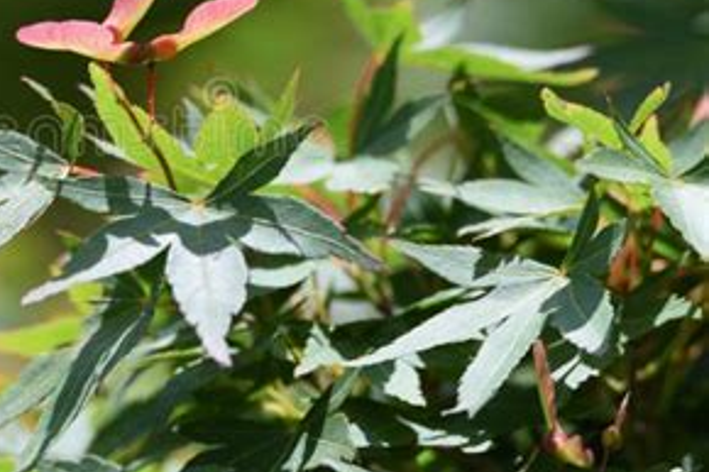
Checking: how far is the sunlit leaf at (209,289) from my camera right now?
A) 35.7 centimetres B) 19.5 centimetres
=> A) 35.7 centimetres
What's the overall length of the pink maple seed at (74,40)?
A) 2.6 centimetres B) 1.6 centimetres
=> B) 1.6 centimetres
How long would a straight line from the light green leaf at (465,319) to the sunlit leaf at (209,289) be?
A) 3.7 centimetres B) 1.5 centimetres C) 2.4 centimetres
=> A) 3.7 centimetres
